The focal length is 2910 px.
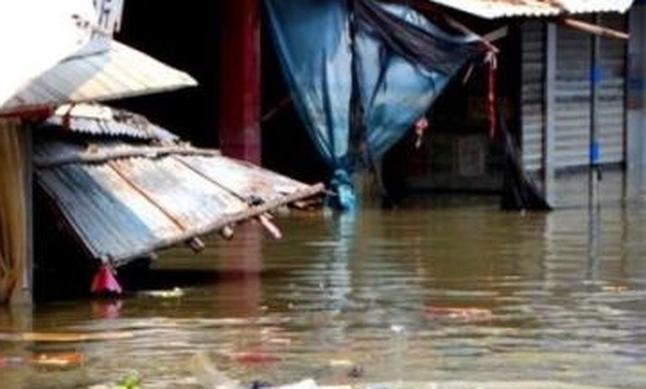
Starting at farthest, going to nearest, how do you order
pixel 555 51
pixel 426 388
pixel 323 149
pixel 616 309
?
pixel 555 51
pixel 323 149
pixel 616 309
pixel 426 388

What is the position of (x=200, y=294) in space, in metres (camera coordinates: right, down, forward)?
(-0.86, 0.70, 20.31)

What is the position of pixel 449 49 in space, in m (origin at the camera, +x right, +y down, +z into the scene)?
(1.18, -1.35, 27.02)

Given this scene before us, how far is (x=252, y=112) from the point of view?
26634mm

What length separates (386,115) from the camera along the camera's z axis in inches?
1084

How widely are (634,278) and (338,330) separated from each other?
13.7ft

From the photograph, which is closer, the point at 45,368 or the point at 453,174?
the point at 45,368

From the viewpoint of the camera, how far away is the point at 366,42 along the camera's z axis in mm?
27028

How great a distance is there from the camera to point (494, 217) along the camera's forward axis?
27.4 meters

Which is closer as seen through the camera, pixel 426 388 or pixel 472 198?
pixel 426 388

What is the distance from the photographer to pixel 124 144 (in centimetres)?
2064

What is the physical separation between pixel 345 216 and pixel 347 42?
166 centimetres

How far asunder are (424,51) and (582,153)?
825 cm

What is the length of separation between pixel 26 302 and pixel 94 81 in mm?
1666

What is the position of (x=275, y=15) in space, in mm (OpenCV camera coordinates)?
(-442, -1669, 27065)

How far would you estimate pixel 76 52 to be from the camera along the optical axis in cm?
1648

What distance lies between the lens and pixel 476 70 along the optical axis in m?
30.4

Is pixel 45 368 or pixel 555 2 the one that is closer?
pixel 45 368

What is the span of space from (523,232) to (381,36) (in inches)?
99.6

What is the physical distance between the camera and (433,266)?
887 inches

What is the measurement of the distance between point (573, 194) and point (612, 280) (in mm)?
9884

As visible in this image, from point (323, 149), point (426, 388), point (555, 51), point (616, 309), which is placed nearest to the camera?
point (426, 388)

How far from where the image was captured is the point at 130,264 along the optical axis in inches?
868
